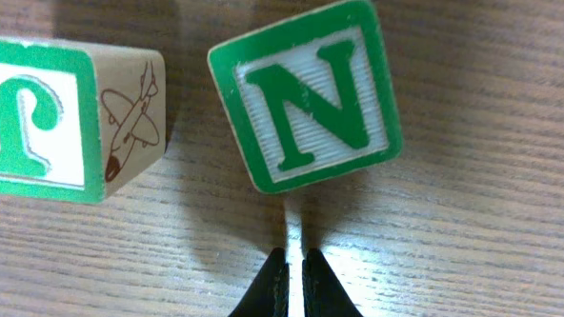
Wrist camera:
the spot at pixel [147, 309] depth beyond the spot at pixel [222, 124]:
23mm
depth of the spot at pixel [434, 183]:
91mm
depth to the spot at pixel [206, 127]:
89mm
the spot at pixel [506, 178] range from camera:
90mm
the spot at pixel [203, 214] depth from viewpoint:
99mm
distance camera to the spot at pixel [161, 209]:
99mm
